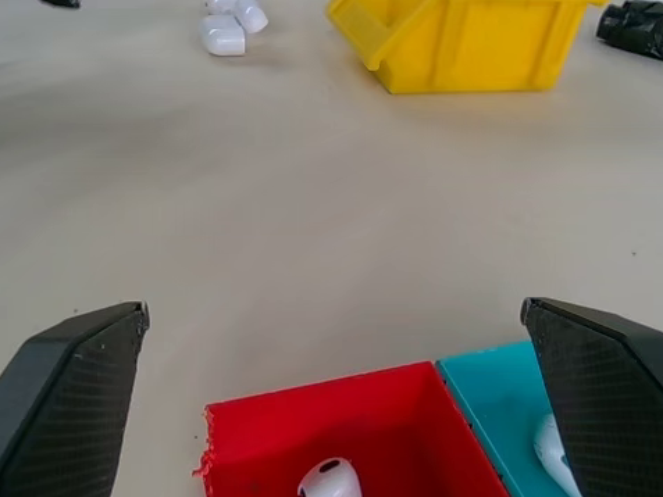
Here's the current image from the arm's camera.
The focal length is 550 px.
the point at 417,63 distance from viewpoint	16.3 in
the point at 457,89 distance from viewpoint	17.3 in
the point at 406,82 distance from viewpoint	16.6 in
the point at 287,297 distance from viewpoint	9.6 in
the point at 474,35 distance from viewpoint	16.2 in
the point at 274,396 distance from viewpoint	6.5 in
